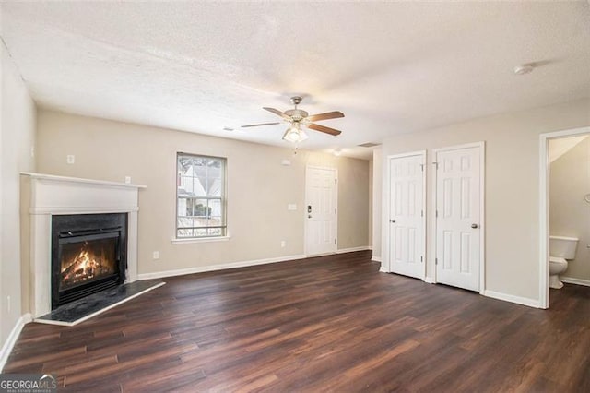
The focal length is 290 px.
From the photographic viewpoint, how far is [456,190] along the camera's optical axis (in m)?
4.53

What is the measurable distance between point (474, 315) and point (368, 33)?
3247 mm

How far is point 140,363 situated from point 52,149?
344 centimetres

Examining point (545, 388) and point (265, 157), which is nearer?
point (545, 388)

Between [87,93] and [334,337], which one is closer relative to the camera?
[334,337]

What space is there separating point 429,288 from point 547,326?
151cm

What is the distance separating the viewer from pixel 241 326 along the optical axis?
3025 mm

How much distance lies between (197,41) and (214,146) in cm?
335

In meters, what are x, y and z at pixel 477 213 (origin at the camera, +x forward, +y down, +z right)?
(4.28, 0.25, 2.68)

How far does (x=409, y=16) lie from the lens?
77.3 inches

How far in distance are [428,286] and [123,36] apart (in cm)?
492

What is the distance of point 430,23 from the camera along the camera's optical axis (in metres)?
2.05

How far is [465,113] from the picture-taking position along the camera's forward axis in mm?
4070

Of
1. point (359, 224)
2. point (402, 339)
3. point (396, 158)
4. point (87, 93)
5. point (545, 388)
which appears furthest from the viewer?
point (359, 224)

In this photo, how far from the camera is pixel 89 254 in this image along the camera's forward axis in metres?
3.93

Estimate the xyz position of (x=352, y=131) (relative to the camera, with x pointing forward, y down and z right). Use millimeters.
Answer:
(5078, -1137, 1008)

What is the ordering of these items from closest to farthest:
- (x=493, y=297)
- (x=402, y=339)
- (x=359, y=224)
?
1. (x=402, y=339)
2. (x=493, y=297)
3. (x=359, y=224)

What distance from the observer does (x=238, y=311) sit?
11.3ft

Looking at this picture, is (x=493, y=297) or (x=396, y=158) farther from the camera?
(x=396, y=158)

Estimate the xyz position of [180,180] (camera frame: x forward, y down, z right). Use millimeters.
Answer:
(5270, -293, -2083)

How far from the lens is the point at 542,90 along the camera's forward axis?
126 inches

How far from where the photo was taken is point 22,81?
3.04 metres

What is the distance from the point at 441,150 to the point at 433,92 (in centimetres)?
168
